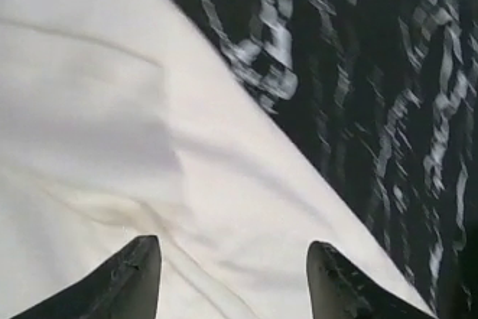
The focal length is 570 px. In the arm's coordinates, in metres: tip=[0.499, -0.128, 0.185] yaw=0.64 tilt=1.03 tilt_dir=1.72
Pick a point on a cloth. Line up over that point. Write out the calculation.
Cloth: pixel (2, 108)
Spot straight below the gripper: (29, 216)
Gap right in the image ≈ -0.014 m
Gap up in the image ≈ 0.053 m
Image right, in the arm's axes = (cos(yaw), sin(yaw)) = (cos(0.64), sin(0.64)) = (0.802, 0.597)
Image up, in the arm's axes = (-sin(yaw), cos(yaw)) = (-0.597, 0.802)
Move = gap right × image right + gap up × image up = -0.014 × (0.802, 0.597) + 0.053 × (-0.597, 0.802) = (-0.043, 0.034) m
New position = tip + move = (0.499, -0.128) + (-0.043, 0.034) = (0.456, -0.094) m
Distance to move = √((-0.043)² + 0.034²) = 0.055 m
Lined up before the move (within 0.02 m)? 0.055 ≥ 0.02, so no
